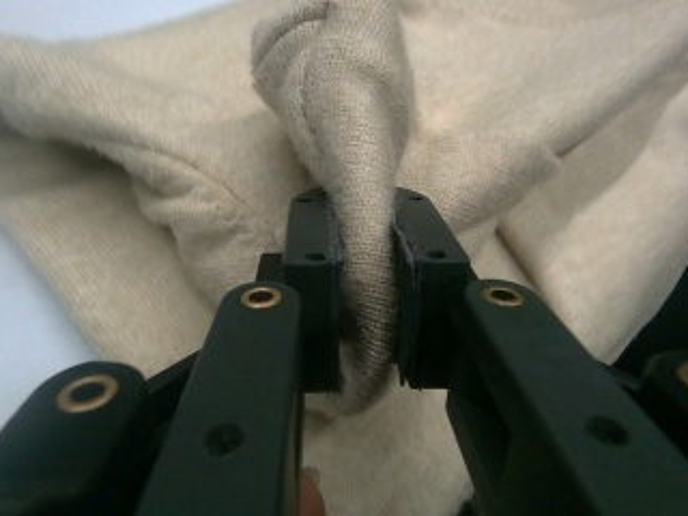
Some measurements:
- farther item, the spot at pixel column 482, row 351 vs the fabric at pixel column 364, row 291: The fabric at pixel column 364, row 291
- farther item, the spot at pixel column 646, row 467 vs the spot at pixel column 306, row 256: The spot at pixel column 306, row 256
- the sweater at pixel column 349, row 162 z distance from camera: 11 centimetres
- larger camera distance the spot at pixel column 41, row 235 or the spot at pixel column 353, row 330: The spot at pixel column 41, row 235
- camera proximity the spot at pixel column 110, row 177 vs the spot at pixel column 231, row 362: The spot at pixel column 231, row 362
